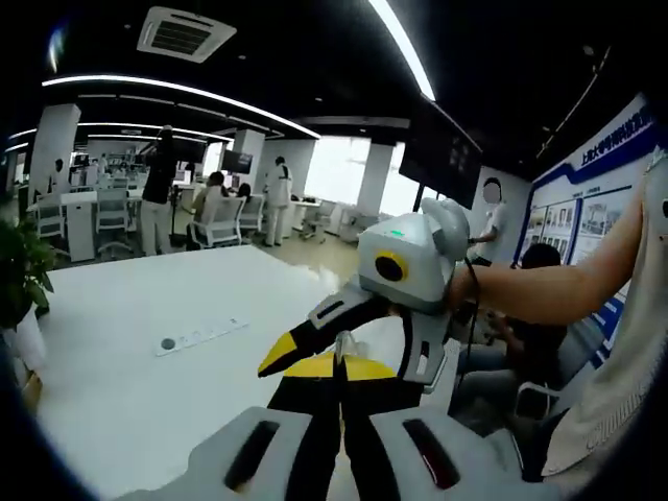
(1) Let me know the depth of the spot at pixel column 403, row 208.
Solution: 4.69 m.
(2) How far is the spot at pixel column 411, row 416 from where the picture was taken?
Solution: 0.05 m.
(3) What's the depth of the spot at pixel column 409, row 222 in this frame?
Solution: 0.16 m.
